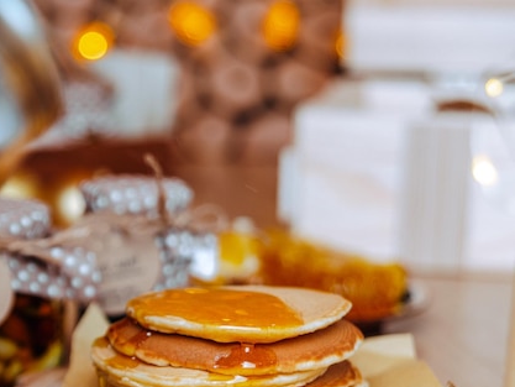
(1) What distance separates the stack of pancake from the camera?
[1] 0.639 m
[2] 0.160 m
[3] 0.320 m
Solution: 1
